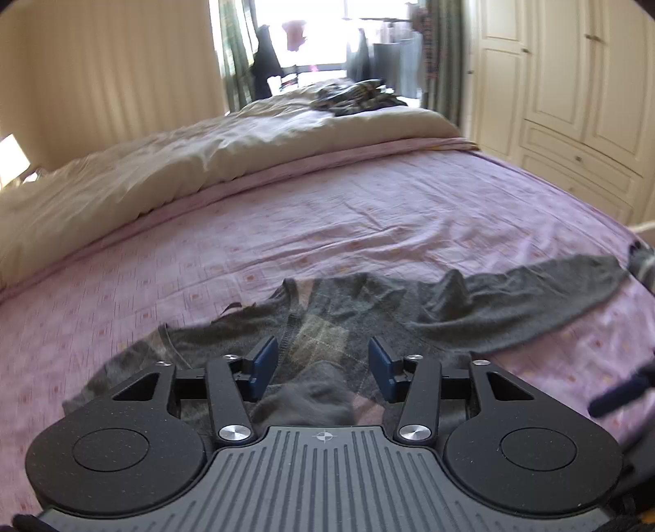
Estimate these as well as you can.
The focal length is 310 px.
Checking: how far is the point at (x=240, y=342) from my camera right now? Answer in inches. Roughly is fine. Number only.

13

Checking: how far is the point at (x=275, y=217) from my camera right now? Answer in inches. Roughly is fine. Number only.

22

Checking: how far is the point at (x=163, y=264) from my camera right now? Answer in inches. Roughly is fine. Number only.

18

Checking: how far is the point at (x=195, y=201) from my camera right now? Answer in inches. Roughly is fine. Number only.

24

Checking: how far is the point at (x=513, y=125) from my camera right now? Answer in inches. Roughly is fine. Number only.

58

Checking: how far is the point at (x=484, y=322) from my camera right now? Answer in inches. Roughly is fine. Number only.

12

